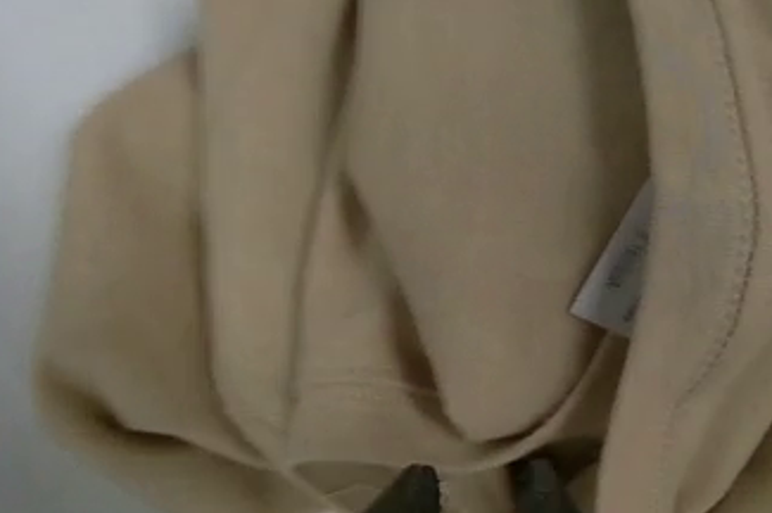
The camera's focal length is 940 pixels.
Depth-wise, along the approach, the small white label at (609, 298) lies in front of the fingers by 1.6 inches.
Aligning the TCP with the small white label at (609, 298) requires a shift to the right.
